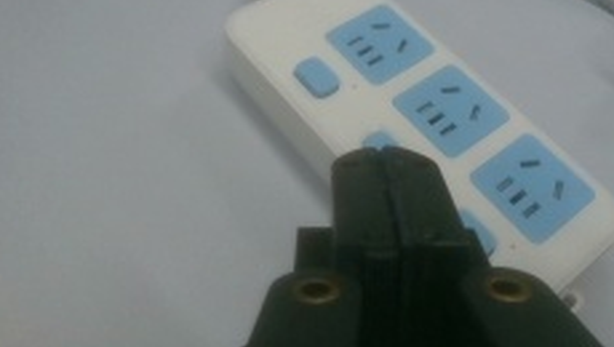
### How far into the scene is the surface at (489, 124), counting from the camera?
roughly 21.9 centimetres

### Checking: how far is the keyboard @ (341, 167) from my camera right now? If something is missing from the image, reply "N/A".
N/A

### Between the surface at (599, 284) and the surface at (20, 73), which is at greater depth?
the surface at (20, 73)

